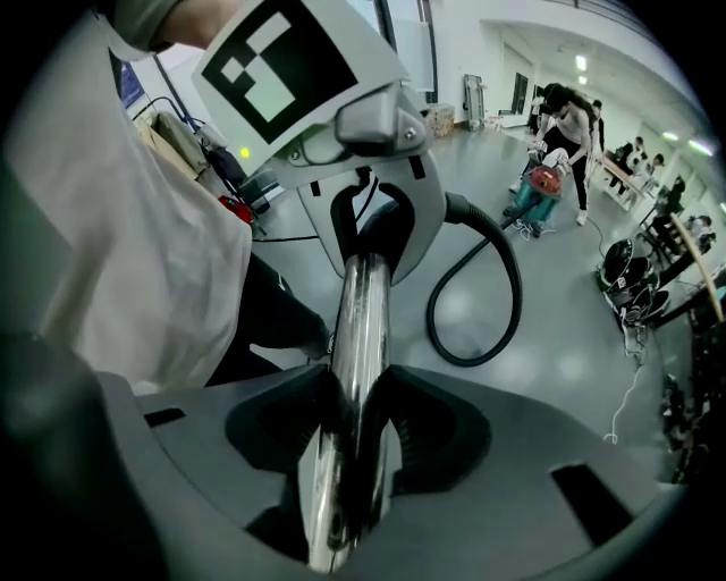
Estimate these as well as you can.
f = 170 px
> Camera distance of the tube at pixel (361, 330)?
About 4.0 in
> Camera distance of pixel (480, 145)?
About 75.1 in
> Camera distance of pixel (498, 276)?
About 35.0 in
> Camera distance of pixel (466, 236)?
About 42.2 in
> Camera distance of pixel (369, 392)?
About 3.2 in
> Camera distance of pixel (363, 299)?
About 4.5 in
